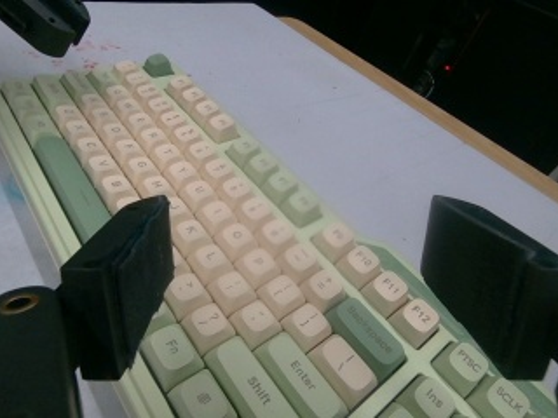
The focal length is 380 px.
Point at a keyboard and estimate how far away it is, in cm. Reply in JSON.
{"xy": [302, 328], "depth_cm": 16.7}
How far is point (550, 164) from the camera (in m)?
1.435
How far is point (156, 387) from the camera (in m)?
0.143
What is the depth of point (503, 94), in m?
1.600
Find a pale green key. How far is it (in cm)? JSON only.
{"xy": [311, 396], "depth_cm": 14.7}
